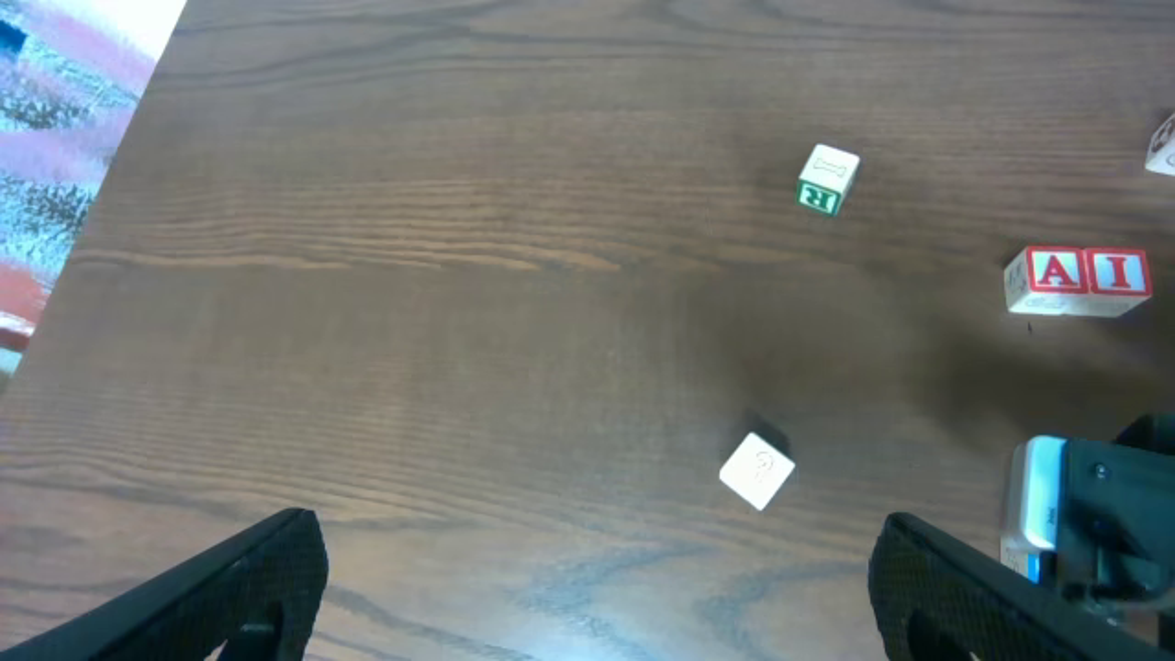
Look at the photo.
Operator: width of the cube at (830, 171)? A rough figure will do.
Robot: 3 cm.
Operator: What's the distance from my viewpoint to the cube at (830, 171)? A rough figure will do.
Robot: 39 cm.
